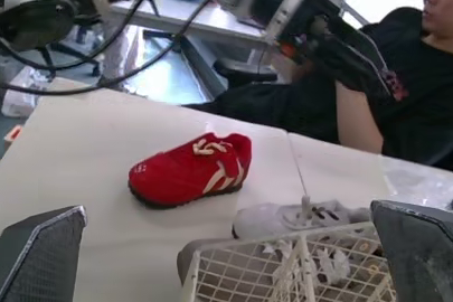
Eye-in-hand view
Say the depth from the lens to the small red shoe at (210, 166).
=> 50.8 centimetres
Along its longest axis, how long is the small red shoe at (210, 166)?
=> 15.5 centimetres
